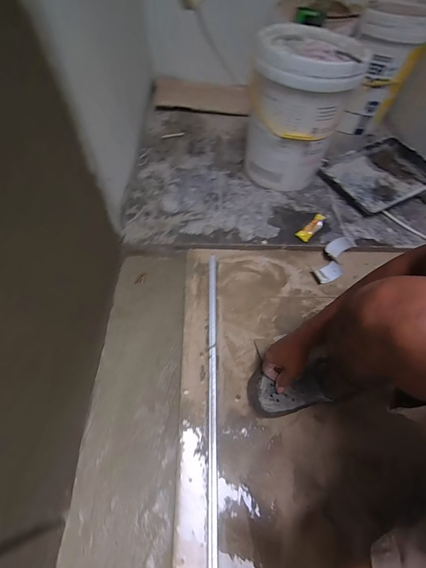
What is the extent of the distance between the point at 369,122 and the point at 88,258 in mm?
1263

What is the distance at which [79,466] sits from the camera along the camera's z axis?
0.58 m

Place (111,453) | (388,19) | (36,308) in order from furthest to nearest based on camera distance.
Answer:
(388,19)
(36,308)
(111,453)

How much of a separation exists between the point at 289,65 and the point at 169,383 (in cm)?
80.5

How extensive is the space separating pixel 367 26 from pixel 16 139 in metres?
1.10

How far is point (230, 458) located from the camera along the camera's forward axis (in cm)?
54.8

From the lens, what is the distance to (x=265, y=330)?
27.37 inches

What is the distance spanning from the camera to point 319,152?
82.8 centimetres

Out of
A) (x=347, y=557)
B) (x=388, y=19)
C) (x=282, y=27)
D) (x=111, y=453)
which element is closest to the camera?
(x=347, y=557)

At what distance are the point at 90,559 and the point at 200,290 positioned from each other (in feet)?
1.87

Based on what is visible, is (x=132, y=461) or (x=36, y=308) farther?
(x=36, y=308)

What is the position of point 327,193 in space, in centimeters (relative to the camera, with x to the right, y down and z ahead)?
(40.5, -32.0, 94.1)

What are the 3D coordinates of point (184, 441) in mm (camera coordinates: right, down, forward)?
(-60, 328, 569)

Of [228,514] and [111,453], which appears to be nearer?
[228,514]

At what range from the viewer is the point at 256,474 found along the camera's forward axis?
1.766ft

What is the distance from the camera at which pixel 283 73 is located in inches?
25.23

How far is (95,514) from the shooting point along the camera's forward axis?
20.84 inches

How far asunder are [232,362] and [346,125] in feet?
3.65

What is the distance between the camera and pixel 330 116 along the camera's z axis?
0.73 m

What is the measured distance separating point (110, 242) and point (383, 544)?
2.605 ft

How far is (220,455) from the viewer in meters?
0.55

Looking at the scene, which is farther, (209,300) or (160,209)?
(160,209)

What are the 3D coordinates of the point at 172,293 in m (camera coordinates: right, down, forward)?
(-0.119, 0.028, 0.792)
